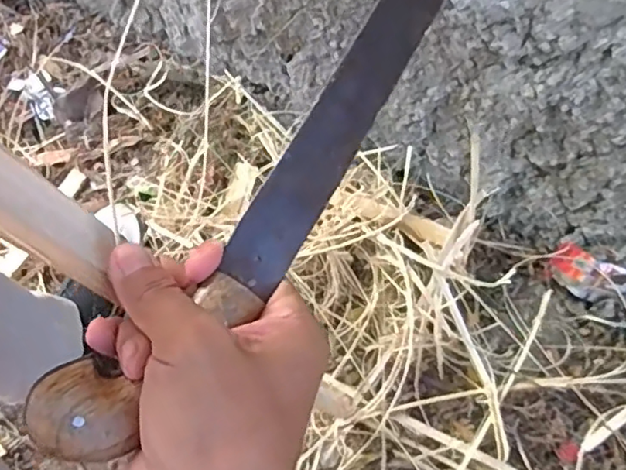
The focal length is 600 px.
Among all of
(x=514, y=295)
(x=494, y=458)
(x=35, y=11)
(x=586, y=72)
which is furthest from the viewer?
(x=35, y=11)

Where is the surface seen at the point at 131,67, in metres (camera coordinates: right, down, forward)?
(-0.291, -0.267, 0.926)

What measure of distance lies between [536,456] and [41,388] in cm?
66.3

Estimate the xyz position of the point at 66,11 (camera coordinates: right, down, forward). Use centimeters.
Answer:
(-43.7, -39.5, 101.2)

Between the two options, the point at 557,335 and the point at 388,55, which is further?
the point at 557,335

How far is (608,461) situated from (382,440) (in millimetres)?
256

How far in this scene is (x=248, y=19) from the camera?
819 millimetres

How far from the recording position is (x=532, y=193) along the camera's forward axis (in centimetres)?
78.6

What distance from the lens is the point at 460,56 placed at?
2.294 ft

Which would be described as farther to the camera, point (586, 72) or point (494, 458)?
point (494, 458)

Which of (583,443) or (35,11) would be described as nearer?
(583,443)

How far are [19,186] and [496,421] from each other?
25.13 inches

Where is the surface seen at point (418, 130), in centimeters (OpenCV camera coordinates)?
(13.6, -13.8, 80.3)

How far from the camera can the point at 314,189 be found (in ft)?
0.884

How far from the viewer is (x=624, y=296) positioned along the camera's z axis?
75.8 cm

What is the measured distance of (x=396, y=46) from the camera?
29.3cm

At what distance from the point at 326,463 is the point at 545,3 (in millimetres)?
551

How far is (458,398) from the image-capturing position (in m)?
0.756

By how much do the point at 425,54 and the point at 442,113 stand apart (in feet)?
0.288

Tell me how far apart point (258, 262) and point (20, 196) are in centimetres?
10.0

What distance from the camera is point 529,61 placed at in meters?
0.654

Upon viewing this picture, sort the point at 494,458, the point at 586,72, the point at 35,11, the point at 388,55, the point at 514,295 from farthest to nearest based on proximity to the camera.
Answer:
1. the point at 35,11
2. the point at 514,295
3. the point at 494,458
4. the point at 586,72
5. the point at 388,55

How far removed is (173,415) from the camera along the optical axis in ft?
0.646
